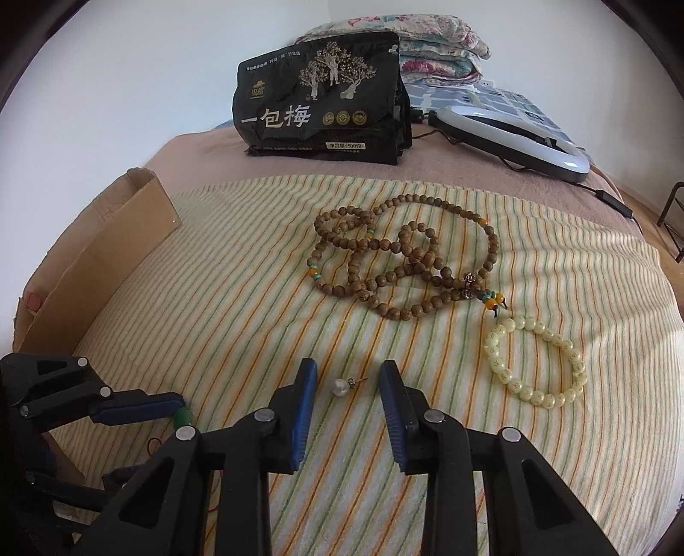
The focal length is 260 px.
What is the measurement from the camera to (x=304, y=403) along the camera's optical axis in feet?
0.292

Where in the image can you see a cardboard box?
(94, 265)

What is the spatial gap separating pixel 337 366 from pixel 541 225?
196 millimetres

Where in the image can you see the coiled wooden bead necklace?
(398, 265)

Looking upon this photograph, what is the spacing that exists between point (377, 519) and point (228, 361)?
11.3 centimetres

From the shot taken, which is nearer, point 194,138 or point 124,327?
point 124,327

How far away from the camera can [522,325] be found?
0.121 metres

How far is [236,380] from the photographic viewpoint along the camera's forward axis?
0.128 meters

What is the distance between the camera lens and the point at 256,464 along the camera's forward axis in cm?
5.7

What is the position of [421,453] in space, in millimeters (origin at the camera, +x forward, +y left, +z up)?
(65, -23, -46)

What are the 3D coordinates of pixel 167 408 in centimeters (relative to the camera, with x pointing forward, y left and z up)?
(11.2, 9.8, -6.2)

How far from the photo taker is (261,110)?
10.58 inches

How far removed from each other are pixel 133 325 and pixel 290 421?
0.569ft

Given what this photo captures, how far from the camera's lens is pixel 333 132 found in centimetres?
25.0

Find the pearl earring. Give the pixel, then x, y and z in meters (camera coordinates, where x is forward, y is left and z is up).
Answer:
(341, 386), at (0.119, 0.001, -0.042)

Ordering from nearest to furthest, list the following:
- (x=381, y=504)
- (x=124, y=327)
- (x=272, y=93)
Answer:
(x=381, y=504), (x=124, y=327), (x=272, y=93)

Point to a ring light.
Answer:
(513, 137)

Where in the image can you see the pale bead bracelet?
[535,359]

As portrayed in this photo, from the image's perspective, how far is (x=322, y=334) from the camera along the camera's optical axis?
138 mm

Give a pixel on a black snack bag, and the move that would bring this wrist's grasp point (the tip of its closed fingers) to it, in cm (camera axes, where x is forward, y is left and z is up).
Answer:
(321, 99), offset (10.5, 2.7, 25.9)

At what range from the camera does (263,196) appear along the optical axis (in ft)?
0.766

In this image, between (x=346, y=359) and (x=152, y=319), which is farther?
(x=152, y=319)

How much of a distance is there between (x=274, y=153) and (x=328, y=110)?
103 mm
